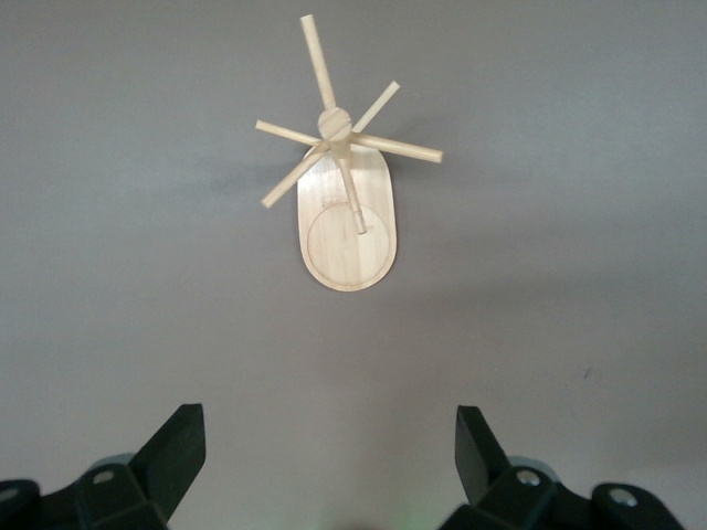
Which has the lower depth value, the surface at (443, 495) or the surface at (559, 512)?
The surface at (559, 512).

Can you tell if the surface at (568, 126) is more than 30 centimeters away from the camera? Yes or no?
Yes.

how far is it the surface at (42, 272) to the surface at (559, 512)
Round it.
73 centimeters.

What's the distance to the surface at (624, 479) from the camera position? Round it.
69 centimeters.

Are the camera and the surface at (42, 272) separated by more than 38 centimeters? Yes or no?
Yes.

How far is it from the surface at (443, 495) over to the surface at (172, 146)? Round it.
68 centimeters.

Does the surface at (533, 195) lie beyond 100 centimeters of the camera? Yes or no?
No.

